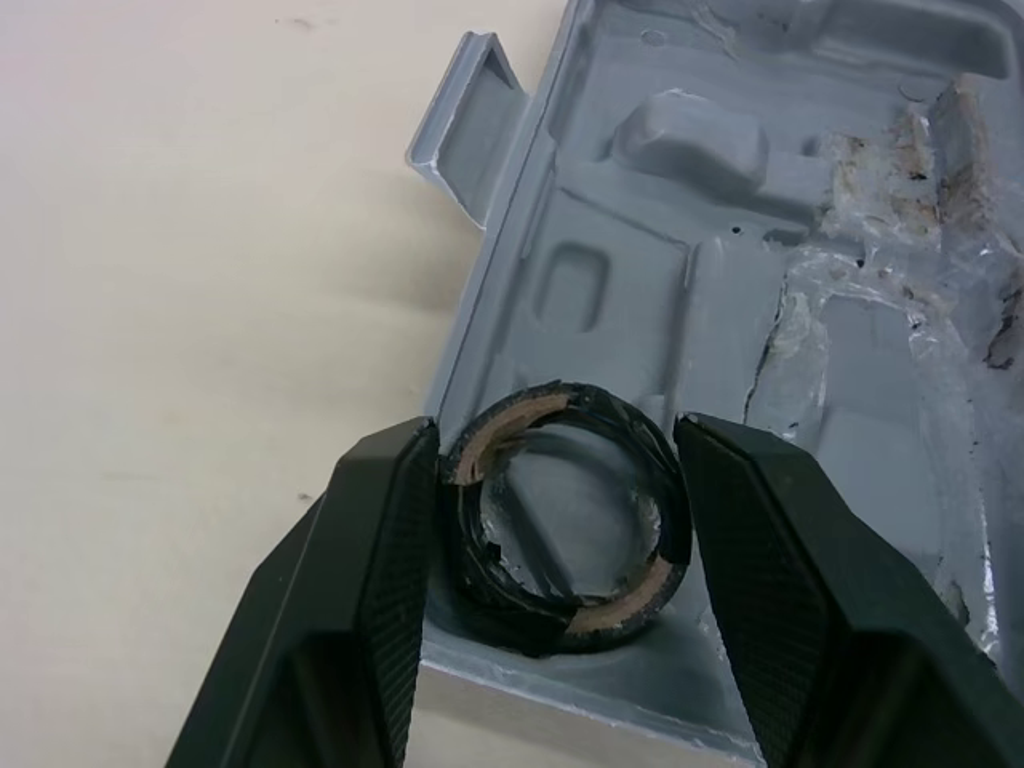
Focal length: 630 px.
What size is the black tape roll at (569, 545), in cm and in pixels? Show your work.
Physical size: about 4.8 cm
Opposite edges: (552, 383), (581, 652)
Size in the image = sqrt((581 - 552)^2 + (652 - 383)^2) = 271 px
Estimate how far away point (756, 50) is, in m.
0.179
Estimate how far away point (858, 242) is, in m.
0.147
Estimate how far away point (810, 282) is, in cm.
14.3
